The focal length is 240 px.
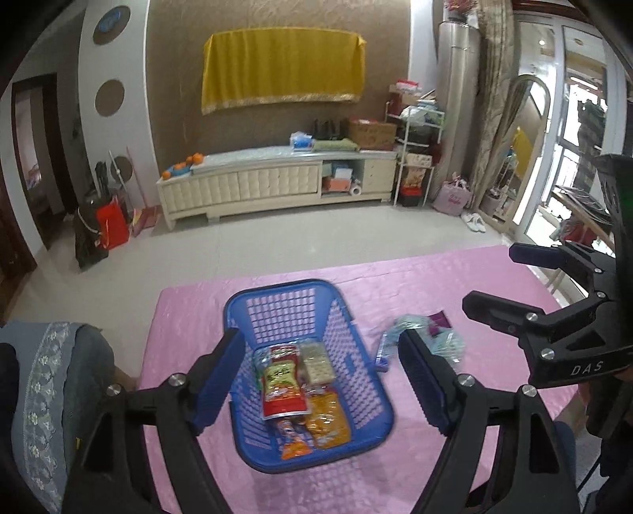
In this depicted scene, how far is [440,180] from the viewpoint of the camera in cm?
168.3

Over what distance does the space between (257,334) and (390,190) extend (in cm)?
163.8

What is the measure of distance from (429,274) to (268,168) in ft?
3.897

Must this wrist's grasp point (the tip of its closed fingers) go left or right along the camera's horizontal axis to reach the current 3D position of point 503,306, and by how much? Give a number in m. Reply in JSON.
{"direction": "right", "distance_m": 0.099}

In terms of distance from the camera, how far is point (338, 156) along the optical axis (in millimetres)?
1456

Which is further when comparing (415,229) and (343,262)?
(415,229)

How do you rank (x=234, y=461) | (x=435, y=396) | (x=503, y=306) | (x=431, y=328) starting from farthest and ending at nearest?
(x=431, y=328) > (x=234, y=461) > (x=503, y=306) > (x=435, y=396)

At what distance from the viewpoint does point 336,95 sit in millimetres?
1407

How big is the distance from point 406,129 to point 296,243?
1.079 m

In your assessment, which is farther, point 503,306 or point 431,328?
point 431,328

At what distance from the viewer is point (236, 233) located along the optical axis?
1418 mm

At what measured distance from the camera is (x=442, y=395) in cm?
6.7

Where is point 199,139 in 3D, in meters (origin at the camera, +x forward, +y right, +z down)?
(1.415, -0.865, -0.900)

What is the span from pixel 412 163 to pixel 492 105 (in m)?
0.910

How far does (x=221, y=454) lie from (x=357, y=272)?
475 millimetres

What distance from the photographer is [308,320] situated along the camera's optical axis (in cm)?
41.4

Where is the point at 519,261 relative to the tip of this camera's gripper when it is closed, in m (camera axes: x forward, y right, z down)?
(0.035, 0.181, -0.038)

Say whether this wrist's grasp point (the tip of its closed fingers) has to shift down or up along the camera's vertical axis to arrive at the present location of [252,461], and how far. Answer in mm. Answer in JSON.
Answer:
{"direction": "down", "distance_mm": 155}

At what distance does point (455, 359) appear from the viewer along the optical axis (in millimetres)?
363

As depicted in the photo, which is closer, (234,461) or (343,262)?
(234,461)

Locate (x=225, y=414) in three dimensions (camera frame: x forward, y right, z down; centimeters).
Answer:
(30.5, -14.9, 23.4)

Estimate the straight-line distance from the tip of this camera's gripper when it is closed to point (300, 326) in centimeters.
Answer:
30.0

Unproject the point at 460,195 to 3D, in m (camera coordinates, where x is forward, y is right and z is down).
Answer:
(1.627, 1.095, -0.549)

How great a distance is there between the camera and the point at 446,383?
0.231 ft

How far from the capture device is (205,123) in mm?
1347

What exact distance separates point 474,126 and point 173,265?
2.364 m

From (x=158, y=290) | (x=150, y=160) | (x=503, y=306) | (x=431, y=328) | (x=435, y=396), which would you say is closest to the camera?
(x=435, y=396)
